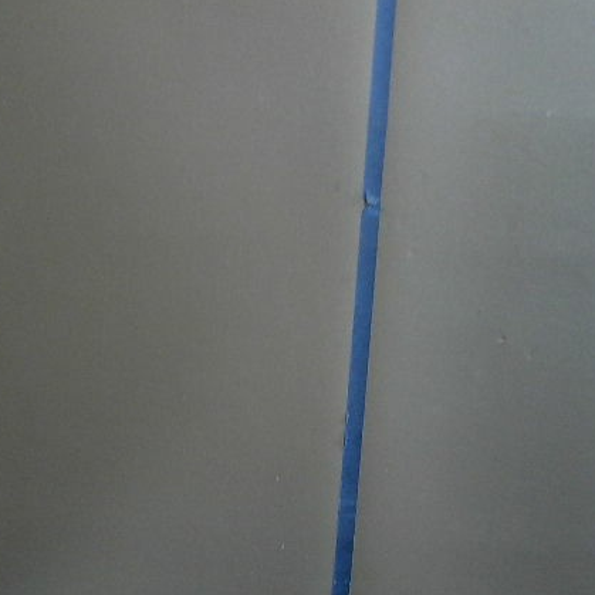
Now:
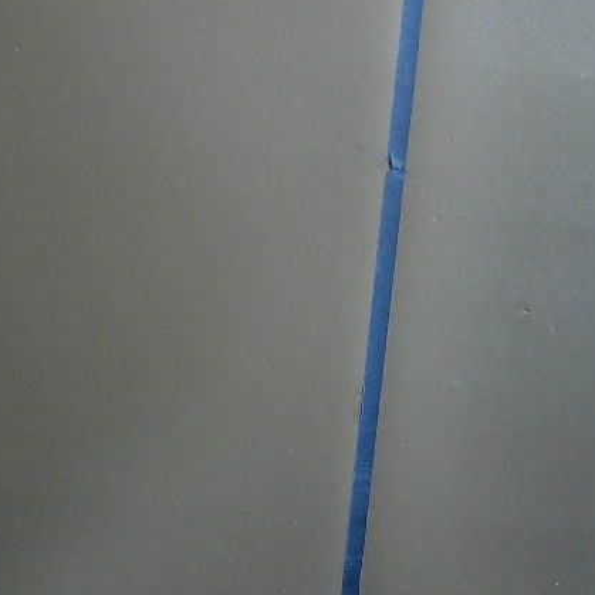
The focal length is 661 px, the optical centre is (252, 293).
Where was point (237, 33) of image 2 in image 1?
[218, 81]
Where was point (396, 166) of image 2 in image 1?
[372, 203]
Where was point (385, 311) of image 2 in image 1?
[365, 342]
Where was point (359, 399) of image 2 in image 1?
[343, 427]
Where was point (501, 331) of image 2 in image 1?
[479, 359]
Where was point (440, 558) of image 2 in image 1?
[426, 581]
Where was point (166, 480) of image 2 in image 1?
[159, 509]
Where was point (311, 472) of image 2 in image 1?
[298, 498]
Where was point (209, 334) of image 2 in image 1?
[197, 367]
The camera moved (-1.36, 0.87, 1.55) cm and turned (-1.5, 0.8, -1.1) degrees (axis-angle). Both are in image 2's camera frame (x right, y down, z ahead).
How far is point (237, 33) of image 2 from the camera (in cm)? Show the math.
Match in image 1: (218, 81)
Lens distortion: small
Corrected for the turn = (218, 81) rotated by (1.5, -0.8, 1.1) degrees = (213, 61)
Disparity in y = 61 − 33 = 28 px
Pixels from centre = 61 − 293 = -232 px
Depth = (focal length × move down − pixels from centre × move ahead) ÷ disparity = (661 × 0.87 − (-232) × 1.55) ÷ 28 = (575.07 − (-359.6)) ÷ 28 = 934.67 ÷ 28 = 33.4 cm
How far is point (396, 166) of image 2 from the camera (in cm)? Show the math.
Match in image 1: (372, 203)
Lens distortion: small
Corrected for the turn = (372, 203) rotated by (1.5, -0.8, 1.1) degrees = (365, 188)
Disparity in x = 365 − 396 = -31 px
Pixels from centre = 365 − 252 = 113 px
Depth = (focal length × move right − pixels from centre × move ahead) ÷ disparity = (661 × (-1.36) − 113 × 1.55) ÷ (-31) = (-898.96 − 175.15) ÷ (-31) = -1074.11 ÷ (-31) = 34.6 cm
